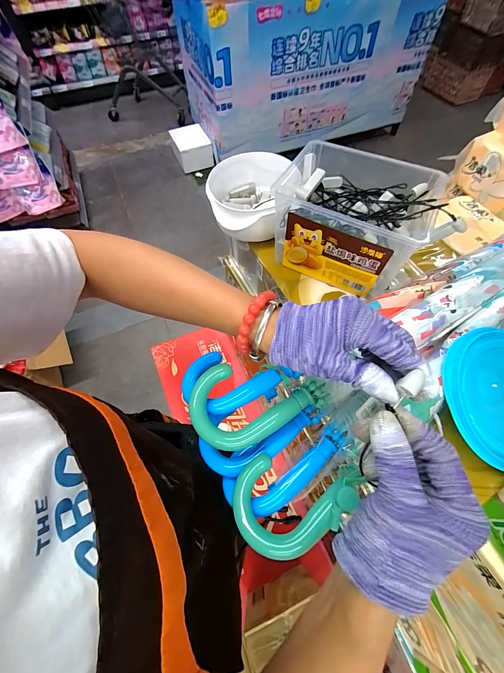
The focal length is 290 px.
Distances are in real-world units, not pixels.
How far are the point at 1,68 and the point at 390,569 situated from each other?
237.5 centimetres

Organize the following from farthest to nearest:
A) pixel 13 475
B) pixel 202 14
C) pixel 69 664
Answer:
1. pixel 202 14
2. pixel 13 475
3. pixel 69 664

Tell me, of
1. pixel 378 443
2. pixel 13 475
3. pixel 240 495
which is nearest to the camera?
pixel 13 475

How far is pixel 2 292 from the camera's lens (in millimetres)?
215

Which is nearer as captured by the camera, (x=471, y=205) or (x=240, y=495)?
(x=240, y=495)

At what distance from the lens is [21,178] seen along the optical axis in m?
1.356

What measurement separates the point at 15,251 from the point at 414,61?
8.747ft

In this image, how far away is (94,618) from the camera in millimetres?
144

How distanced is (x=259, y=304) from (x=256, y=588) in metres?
1.168

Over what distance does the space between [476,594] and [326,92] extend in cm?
242.5

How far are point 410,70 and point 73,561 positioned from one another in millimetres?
2794

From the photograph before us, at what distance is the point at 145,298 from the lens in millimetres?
279

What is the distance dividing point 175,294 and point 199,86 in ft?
7.273

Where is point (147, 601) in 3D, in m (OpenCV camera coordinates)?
(-0.061, 0.155, 0.168)

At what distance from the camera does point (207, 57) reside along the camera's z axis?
5.128 feet

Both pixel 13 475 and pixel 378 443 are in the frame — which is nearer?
pixel 13 475

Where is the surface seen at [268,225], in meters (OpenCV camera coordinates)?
(0.026, -0.172, 0.441)

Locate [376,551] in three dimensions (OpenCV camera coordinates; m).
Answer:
(0.074, 0.128, 0.171)

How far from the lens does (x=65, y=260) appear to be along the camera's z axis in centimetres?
26.0

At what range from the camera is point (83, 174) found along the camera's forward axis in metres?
2.260

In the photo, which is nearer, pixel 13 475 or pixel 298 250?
pixel 13 475

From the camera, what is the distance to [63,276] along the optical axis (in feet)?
0.852

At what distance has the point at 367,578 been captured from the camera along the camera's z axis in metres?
0.169
